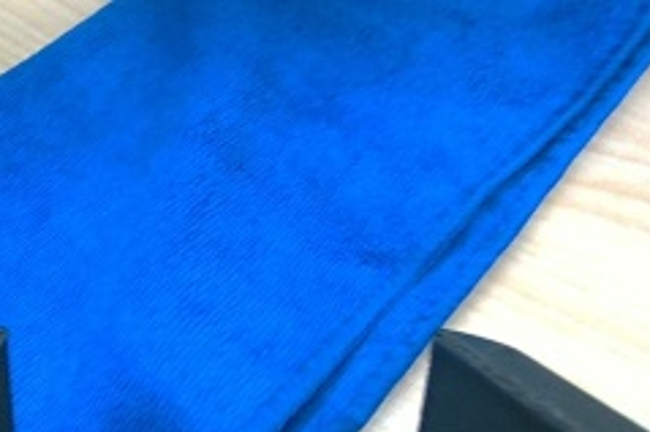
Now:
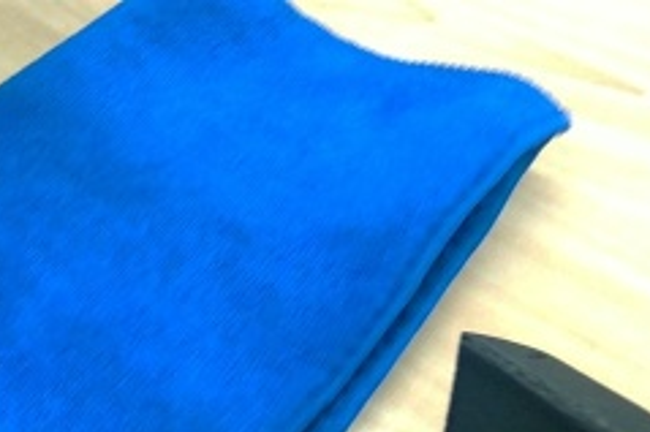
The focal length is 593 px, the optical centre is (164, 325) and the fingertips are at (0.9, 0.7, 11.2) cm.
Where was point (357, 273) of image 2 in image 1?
[554, 63]
